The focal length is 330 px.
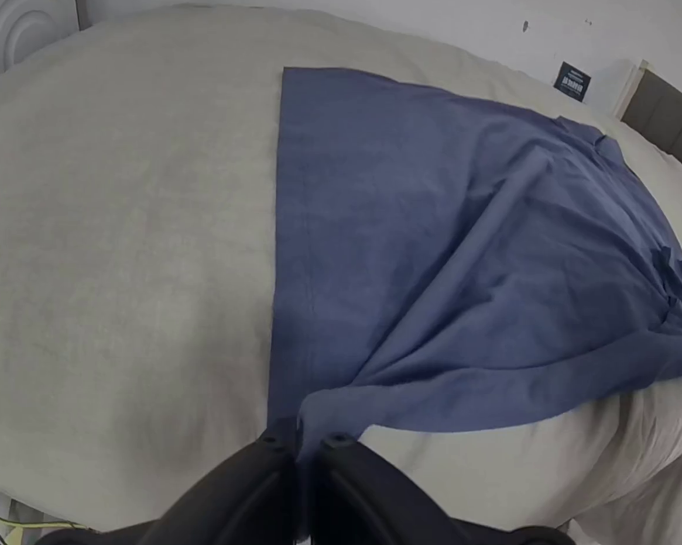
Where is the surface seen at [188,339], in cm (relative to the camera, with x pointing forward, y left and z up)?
(14.9, 7.4, -3.3)

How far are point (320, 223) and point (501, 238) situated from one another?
13.8 centimetres

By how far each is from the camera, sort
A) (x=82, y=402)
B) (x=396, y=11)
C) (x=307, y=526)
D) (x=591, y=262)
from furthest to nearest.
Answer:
(x=396, y=11)
(x=591, y=262)
(x=82, y=402)
(x=307, y=526)

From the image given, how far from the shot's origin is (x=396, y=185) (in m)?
0.251

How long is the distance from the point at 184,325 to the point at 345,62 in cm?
46.5

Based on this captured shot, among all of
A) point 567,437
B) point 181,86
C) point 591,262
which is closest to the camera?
point 567,437

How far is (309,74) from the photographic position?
0.375m

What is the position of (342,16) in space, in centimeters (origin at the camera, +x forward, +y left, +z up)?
(90.2, -3.0, 85.4)

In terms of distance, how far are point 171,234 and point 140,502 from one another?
15.0 centimetres

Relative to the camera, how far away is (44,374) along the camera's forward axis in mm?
117

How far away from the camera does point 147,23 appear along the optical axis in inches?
22.41

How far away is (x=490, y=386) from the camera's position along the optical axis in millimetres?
166

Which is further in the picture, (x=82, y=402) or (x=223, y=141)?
(x=223, y=141)

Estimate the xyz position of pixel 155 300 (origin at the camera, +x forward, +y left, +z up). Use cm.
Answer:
(15.7, 9.7, -1.4)

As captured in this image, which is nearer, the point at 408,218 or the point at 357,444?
the point at 357,444

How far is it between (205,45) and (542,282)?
1.862 ft

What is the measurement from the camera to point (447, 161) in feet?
0.951

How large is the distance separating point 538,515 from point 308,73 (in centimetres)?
48.6

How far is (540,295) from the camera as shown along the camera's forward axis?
21.5 cm

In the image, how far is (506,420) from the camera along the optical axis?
0.161 meters

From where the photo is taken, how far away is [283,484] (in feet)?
0.253

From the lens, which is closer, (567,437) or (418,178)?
(567,437)

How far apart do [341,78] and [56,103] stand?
0.365 meters
